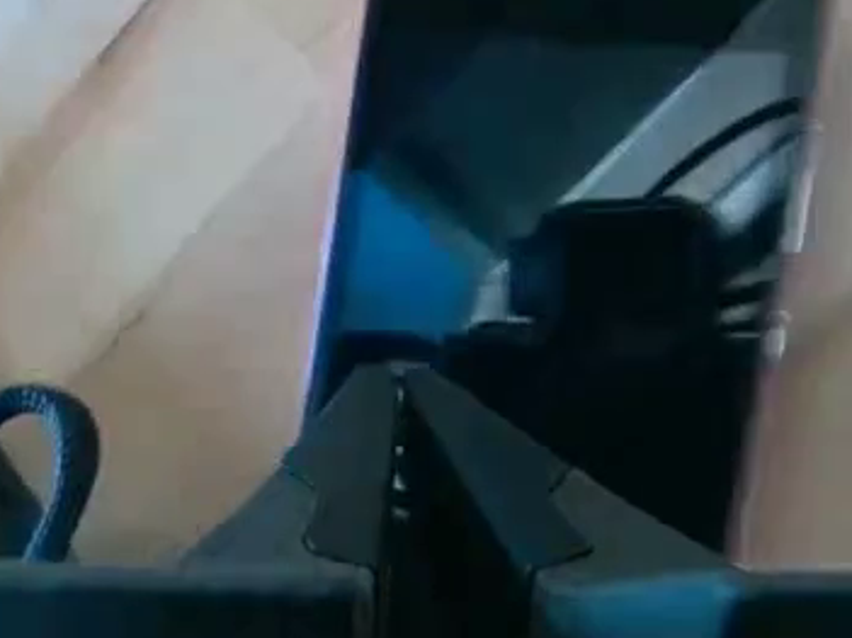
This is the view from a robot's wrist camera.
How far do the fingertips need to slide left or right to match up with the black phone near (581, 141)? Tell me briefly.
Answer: Close to 3.5 cm right.
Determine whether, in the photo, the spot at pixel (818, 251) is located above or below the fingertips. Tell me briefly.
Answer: The spot at pixel (818, 251) appears above the fingertips in the photo.
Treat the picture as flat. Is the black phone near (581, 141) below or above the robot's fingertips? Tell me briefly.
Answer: In the picture, the black phone near (581, 141) is above the robot's fingertips.
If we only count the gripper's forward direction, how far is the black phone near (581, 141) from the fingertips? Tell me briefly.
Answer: Approximately 3.9 cm.
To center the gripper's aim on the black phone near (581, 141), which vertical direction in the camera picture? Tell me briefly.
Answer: That's a move up.
